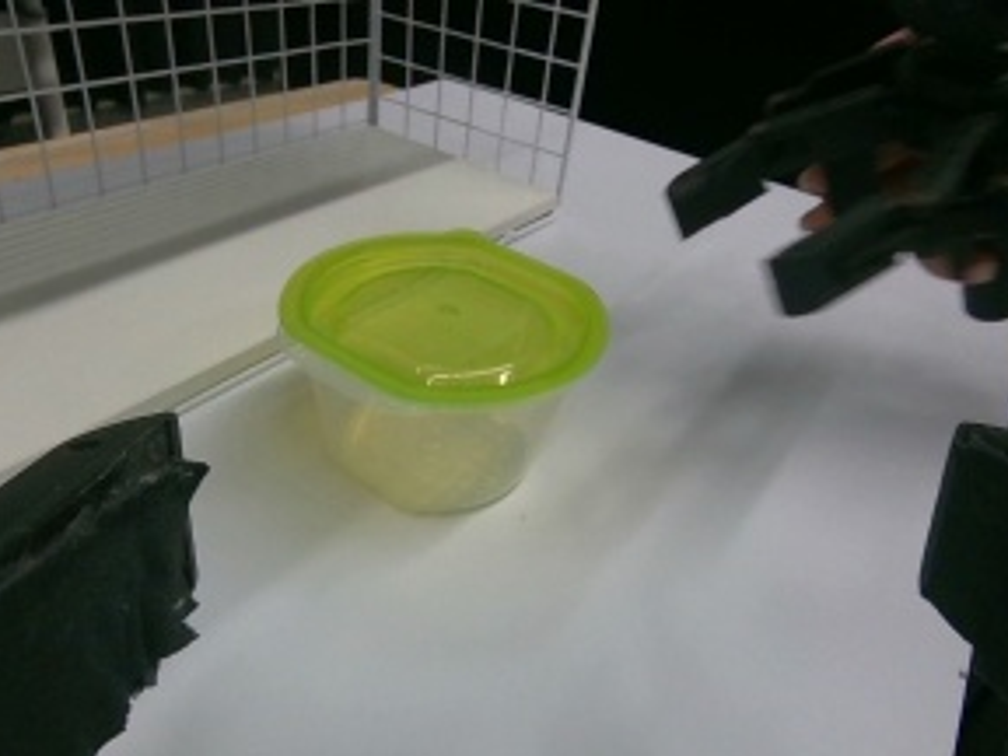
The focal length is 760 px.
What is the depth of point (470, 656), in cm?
21.8
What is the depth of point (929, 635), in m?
0.245
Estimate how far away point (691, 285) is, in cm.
42.6
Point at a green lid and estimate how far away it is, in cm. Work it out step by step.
Pixel: (439, 313)
Opposite edges: (281, 318), (607, 318)
Size in the image = 607 - 281 = 326 px
Physical size ≈ 10.6 cm
Depth = focal length · physical size / size in the image = 760 · 10.6 / 326 = 24.7 cm
